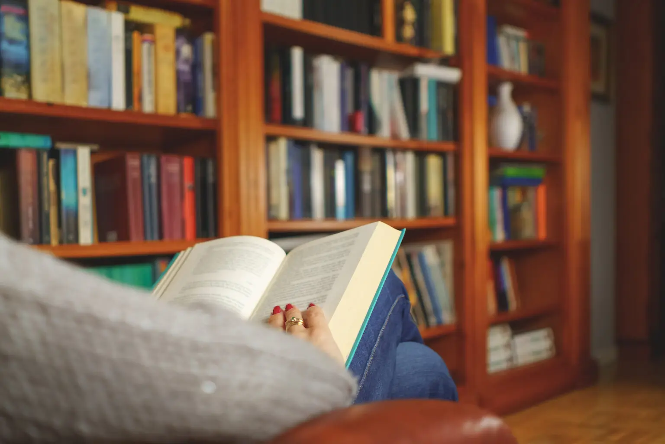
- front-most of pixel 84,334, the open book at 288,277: pixel 84,334
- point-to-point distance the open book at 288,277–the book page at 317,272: 5.0 cm
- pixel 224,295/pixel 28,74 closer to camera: pixel 224,295
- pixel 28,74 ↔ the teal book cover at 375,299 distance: 77.1 cm
